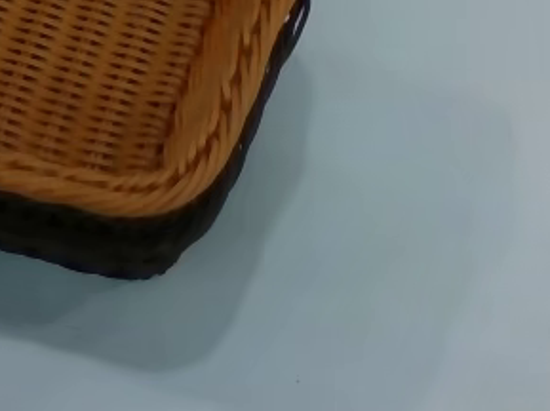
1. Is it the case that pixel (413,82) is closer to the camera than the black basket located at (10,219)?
no
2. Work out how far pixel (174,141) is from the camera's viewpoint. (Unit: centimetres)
48.8 centimetres
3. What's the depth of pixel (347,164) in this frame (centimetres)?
56.9 centimetres
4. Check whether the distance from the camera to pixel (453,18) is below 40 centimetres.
no
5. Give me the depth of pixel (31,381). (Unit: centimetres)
49.7 centimetres
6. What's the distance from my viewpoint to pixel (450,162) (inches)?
22.6 inches
